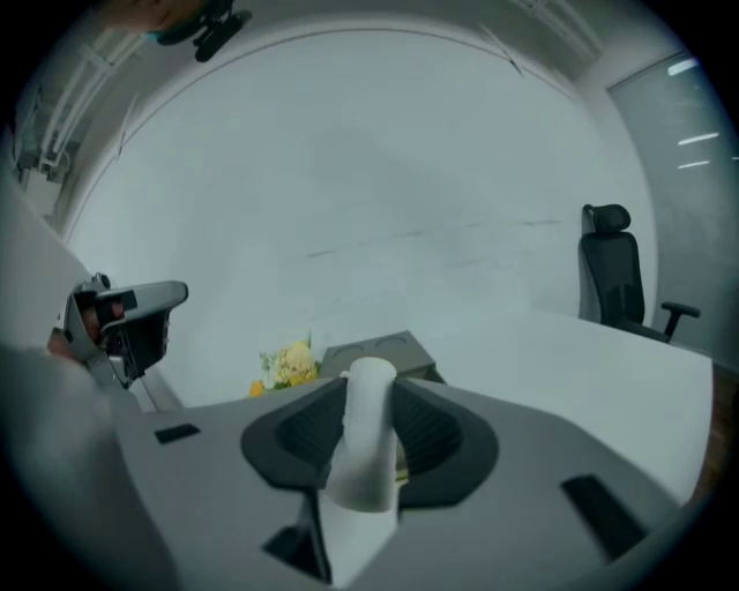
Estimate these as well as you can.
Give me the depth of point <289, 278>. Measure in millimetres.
It's 445 millimetres away.
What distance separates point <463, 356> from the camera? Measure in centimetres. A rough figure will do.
46 centimetres from the camera.
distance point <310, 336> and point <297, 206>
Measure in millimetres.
Roughly 358 millimetres.
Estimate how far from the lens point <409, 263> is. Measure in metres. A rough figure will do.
It's about 0.46 metres away.
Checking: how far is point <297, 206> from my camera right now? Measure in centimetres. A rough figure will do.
Its depth is about 42 centimetres.
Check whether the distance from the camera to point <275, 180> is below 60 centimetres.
yes
